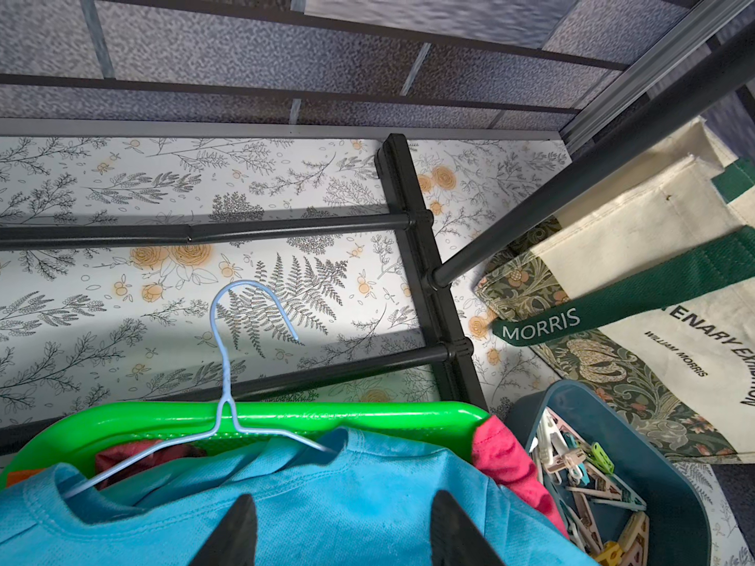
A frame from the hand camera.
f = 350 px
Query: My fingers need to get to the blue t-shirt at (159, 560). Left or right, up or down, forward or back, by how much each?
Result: The end effector reaches the blue t-shirt at (159, 560) with its fingertips after moving 0.100 m left, 0.117 m down and 0.052 m forward.
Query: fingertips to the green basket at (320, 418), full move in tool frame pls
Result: In the end effector's own frame, reaching the green basket at (320, 418) takes a move of 0.014 m left, 0.096 m down and 0.134 m forward.
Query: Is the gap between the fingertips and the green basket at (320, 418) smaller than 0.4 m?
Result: Yes
